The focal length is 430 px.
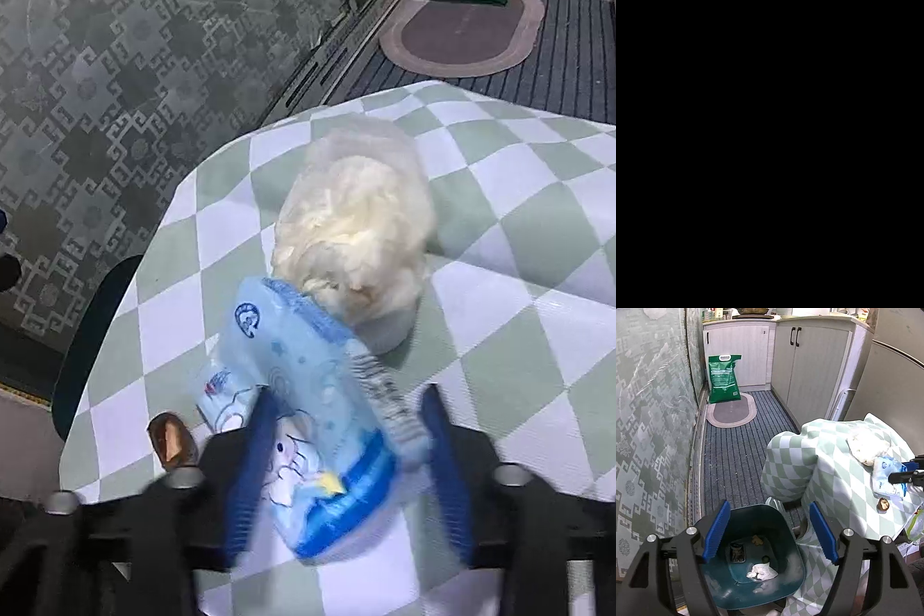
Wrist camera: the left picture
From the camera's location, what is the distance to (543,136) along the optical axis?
157 mm

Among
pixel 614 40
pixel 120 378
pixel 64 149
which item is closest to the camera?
pixel 120 378

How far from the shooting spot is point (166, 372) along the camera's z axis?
0.162 meters

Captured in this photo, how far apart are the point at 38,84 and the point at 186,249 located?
376 millimetres

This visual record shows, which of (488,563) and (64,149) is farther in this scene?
(64,149)

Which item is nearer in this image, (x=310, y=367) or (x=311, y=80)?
(x=310, y=367)

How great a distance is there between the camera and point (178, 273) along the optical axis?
0.177 meters

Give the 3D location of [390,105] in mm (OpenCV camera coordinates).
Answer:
(43, -109, 208)

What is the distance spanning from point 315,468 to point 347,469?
0.034 ft

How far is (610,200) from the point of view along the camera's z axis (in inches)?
4.53

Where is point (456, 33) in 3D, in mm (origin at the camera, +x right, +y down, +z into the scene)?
(353, -678, 845)

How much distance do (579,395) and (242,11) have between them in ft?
2.326

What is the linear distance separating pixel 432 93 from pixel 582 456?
19.1cm

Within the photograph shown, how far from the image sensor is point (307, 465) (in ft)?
0.350

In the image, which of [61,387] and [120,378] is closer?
[120,378]

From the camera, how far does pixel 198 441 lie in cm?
14.7

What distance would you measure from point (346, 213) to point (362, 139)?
0.141 ft

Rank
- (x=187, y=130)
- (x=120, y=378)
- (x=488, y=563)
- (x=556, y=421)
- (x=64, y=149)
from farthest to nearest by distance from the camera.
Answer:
(x=187, y=130)
(x=64, y=149)
(x=120, y=378)
(x=556, y=421)
(x=488, y=563)

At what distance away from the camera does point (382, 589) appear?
10.6 centimetres

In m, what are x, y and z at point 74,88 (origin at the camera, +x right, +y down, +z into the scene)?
(-0.282, -0.251, 0.399)

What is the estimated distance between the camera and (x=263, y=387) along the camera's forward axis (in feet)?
0.393

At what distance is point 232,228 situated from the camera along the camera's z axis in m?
0.179

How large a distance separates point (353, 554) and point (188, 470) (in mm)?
65
